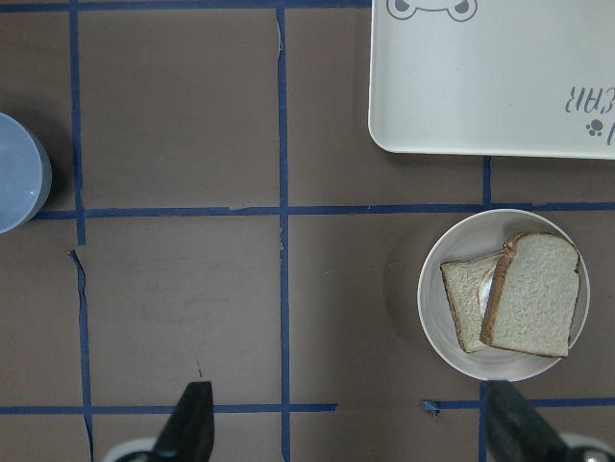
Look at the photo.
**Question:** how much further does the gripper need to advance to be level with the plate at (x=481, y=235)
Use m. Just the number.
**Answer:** 0.367

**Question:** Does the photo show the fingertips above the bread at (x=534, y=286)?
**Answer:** No.

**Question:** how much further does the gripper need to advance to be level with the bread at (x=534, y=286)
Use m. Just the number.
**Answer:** 0.323

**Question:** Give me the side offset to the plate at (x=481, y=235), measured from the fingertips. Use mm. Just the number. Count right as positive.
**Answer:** 186

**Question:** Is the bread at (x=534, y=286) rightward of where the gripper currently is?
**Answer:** Yes.

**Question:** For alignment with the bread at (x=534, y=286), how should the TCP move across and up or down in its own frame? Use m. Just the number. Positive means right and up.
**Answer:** (0.229, -0.037)

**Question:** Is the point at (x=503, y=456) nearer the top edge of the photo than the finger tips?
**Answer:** No.

